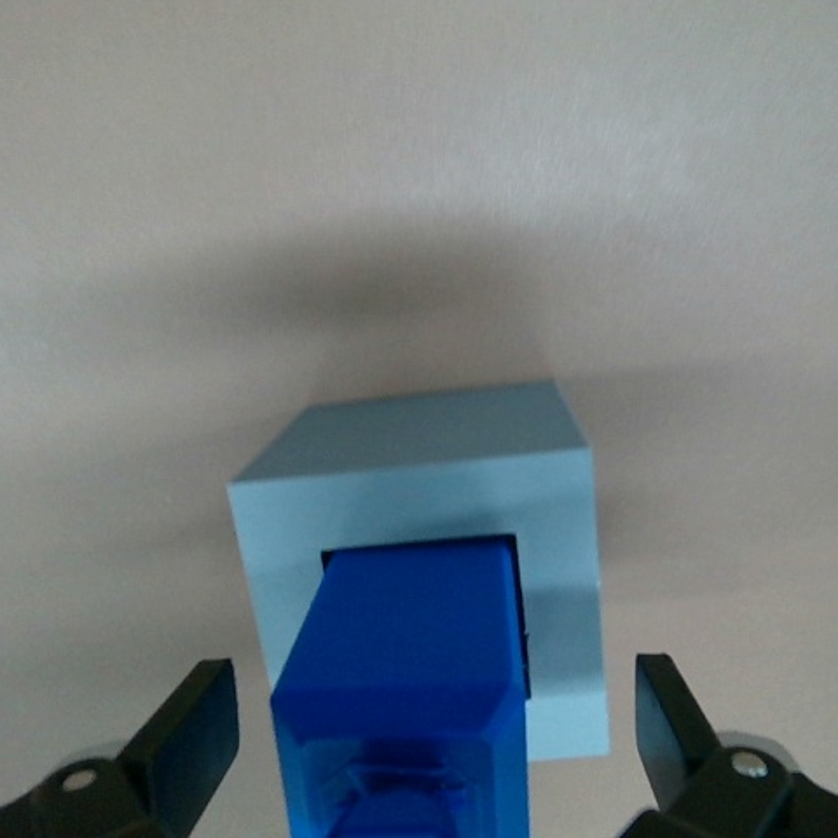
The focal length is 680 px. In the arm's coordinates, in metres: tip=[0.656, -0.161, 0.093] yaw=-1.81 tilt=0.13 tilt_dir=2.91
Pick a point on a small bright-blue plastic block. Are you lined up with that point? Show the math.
Small bright-blue plastic block: at (400, 693)
Going straight down, the gripper lands at: (442, 651)
Error right in the picture ≈ -0.005 m
Error up in the picture ≈ 0.013 m (measured in the arm's xy plane; from this camera angle, the point appears below the landing spot)
Picture right, in the arm's axes = (cos(yaw), sin(yaw)) = (cos(-1.81), sin(-1.81)) = (-0.237, -0.972)
Picture up, in the arm's axes = (-sin(yaw), cos(yaw)) = (0.972, -0.237)
Move = error right × picture right + error up × picture up = -0.005 × (-0.237, -0.972) + 0.013 × (0.972, -0.237) = (0.014, 0.002) m
Goal = tip + move = (0.656, -0.161) + (0.014, 0.002) = (0.670, -0.159) m
Distance to move = √(0.014² + 0.002²) = 0.014 m
Lined up (within 0.02 m)? 0.014 < 0.02, so yes
